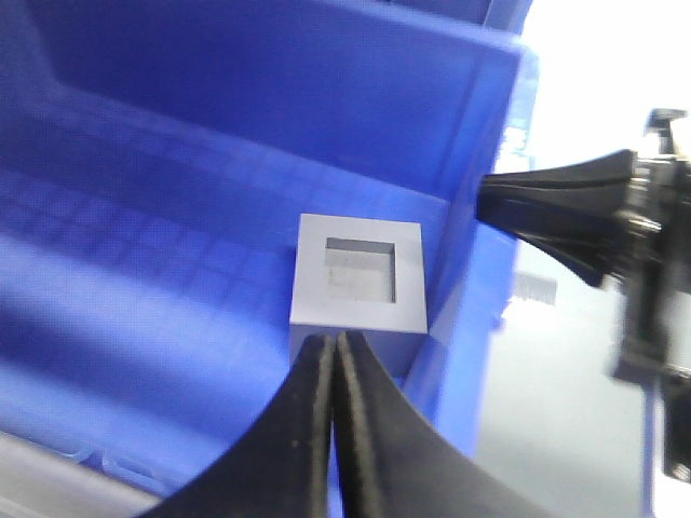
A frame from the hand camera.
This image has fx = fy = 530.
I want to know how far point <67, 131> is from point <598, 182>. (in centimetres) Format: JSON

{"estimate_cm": 48.0}

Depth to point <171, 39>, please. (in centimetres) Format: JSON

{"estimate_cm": 49.0}

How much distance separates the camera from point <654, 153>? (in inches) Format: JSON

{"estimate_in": 10.2}

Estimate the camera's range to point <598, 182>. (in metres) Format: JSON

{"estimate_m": 0.261}

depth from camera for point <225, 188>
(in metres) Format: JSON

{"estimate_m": 0.500}

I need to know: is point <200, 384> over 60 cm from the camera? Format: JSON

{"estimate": false}

